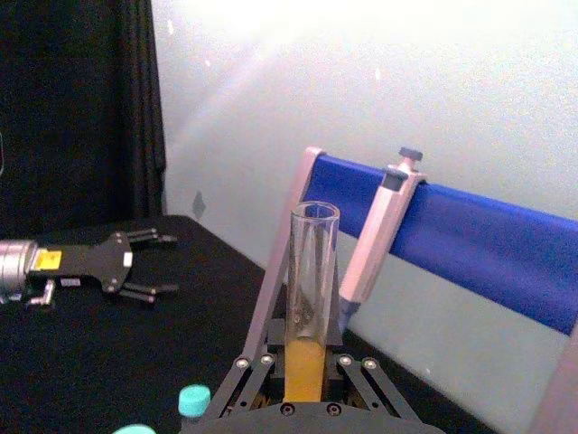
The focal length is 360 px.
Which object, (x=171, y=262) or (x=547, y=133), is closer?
(x=547, y=133)

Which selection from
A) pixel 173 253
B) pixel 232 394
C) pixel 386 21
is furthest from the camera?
pixel 173 253

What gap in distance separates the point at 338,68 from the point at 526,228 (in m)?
0.340

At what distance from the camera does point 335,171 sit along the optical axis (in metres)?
0.369

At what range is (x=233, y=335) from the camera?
1.644 feet

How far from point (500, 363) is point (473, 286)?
0.612 feet

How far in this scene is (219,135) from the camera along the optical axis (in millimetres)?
758

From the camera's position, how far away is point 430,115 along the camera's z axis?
39.6cm

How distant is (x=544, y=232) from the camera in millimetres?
228

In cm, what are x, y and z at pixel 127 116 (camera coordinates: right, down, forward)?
(-42.5, -27.0, 94.6)

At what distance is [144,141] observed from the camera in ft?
3.175

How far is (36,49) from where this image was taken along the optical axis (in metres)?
0.800

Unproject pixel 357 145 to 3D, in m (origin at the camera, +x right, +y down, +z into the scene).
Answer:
(0.096, -0.098, 0.483)

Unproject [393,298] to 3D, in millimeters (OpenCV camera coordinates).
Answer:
(142, 109, 474)

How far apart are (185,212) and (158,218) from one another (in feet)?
0.253

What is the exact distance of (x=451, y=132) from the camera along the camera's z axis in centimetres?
38.1

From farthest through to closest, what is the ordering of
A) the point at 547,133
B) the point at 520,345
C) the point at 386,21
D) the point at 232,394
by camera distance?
1. the point at 386,21
2. the point at 520,345
3. the point at 547,133
4. the point at 232,394

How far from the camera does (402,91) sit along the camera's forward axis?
418mm

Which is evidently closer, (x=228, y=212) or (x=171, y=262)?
(x=171, y=262)

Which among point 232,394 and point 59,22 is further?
point 59,22

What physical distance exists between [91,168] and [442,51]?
89.4 cm

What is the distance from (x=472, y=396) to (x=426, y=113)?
1.079ft

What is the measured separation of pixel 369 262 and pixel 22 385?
400 millimetres
